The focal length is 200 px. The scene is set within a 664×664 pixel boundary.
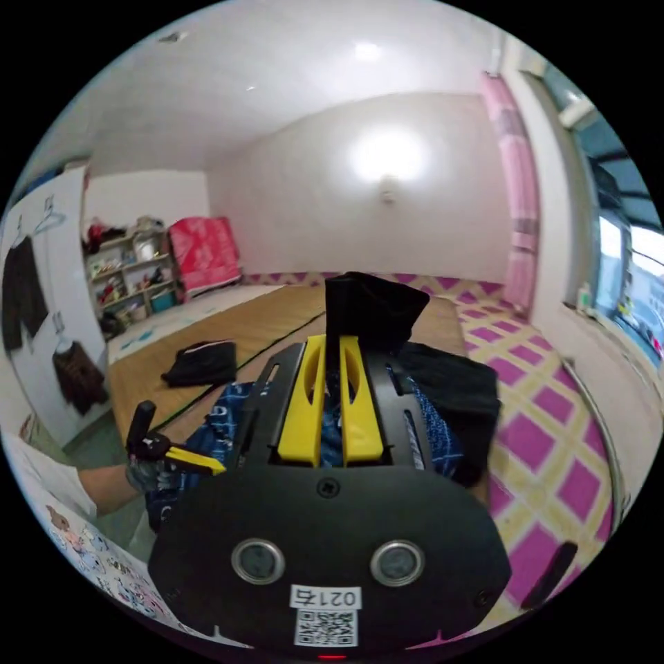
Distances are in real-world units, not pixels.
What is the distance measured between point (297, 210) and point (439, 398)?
2.447m

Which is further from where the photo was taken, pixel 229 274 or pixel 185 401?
pixel 229 274

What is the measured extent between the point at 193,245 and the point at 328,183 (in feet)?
6.527

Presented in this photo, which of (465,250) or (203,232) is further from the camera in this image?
(203,232)

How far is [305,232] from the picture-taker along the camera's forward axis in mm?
2168

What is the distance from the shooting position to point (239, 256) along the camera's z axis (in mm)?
2723

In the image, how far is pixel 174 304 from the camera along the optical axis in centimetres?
227.3

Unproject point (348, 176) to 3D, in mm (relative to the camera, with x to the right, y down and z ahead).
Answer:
(164, -1695, 1679)

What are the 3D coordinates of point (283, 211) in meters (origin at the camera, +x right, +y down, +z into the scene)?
(-0.624, -1.577, 2.139)

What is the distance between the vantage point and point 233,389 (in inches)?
26.79

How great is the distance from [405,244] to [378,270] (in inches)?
15.63

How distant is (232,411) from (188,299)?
2.473 m

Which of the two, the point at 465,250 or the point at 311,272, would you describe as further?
the point at 311,272

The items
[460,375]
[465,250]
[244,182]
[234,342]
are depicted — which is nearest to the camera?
[460,375]

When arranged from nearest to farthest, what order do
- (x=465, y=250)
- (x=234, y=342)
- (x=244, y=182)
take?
(x=234, y=342) < (x=465, y=250) < (x=244, y=182)

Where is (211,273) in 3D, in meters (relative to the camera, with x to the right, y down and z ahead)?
(-1.754, -0.912, 2.438)

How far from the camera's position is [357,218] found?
186.3 centimetres

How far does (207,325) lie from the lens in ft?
4.555

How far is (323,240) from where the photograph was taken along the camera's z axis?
212.3 centimetres

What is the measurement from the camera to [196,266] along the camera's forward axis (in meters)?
2.241

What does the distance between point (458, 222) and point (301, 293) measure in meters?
1.742

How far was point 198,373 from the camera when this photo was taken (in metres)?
0.738

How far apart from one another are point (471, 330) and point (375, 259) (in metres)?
1.278
